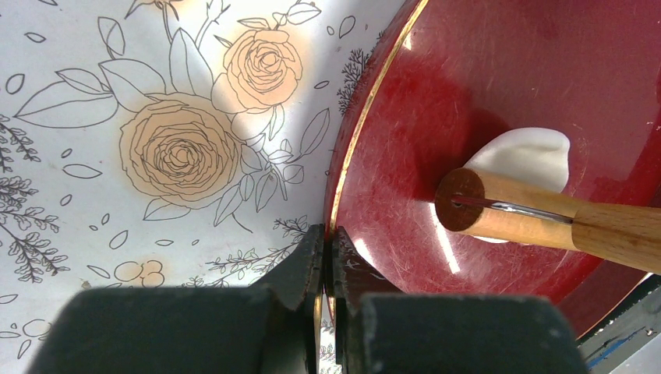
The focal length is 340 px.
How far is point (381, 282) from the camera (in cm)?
8.5
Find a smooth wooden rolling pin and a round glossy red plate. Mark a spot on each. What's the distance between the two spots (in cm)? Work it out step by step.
Smooth wooden rolling pin: pixel (611, 231), depth ≈ 12.8 cm
Round glossy red plate: pixel (487, 68), depth ≈ 14.6 cm
Offset in the image plane ≈ 8.0 cm
Depth offset = 14.6 - 12.8 = 1.8 cm
Straight-line distance = √(offset in the image plane² + depth offset²) = √(8.0² + 1.8²) = 8.2 cm
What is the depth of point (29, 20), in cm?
8.8
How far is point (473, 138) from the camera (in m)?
0.158
